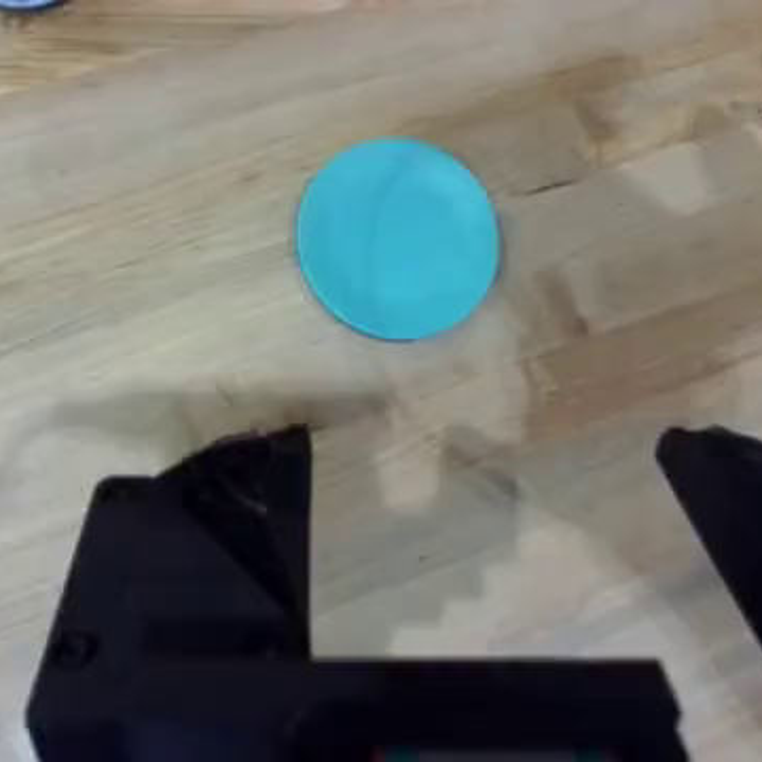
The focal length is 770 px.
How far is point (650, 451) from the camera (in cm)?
44.2
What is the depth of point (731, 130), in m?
0.473
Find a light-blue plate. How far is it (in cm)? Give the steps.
Location: (398, 236)
Opposite edges: (297, 239), (498, 239)
Apparent size = 498 - 297 = 201 px
True size: about 11.4 cm
Distance = focal length * true size / apparent size = 770 * 11.4 / 201 = 43.7 cm
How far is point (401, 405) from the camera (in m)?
0.427
